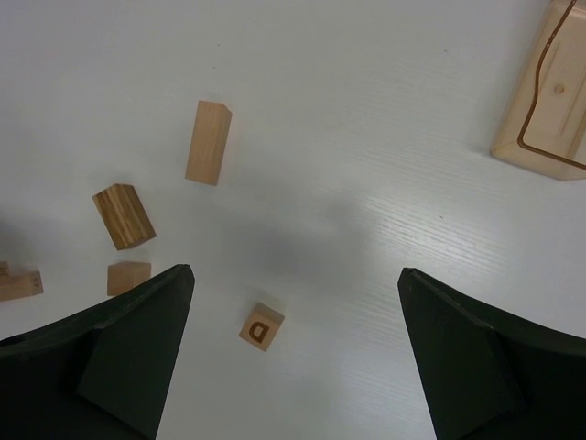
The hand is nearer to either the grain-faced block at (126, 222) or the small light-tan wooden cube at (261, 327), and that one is the small light-tan wooden cube.
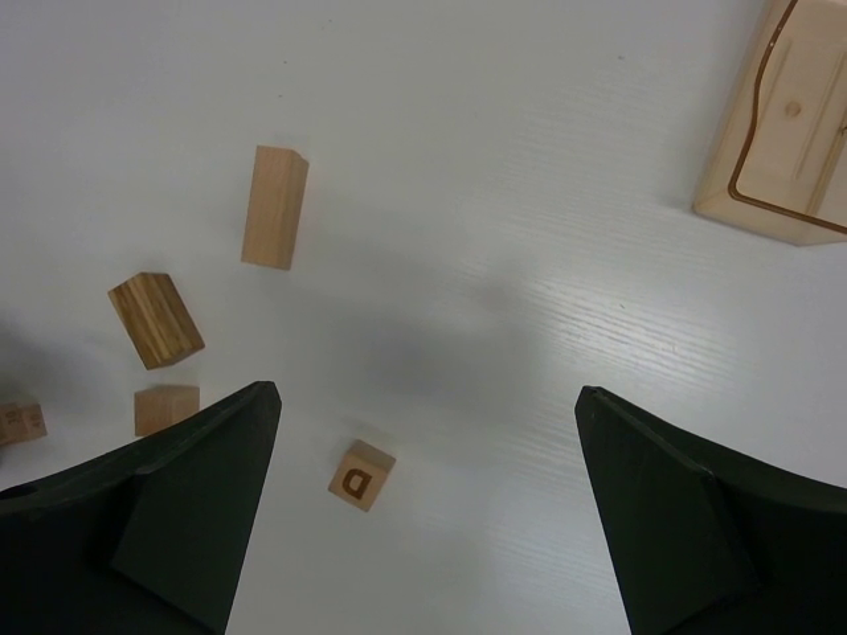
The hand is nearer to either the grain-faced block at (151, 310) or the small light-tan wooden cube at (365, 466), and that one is the small light-tan wooden cube.
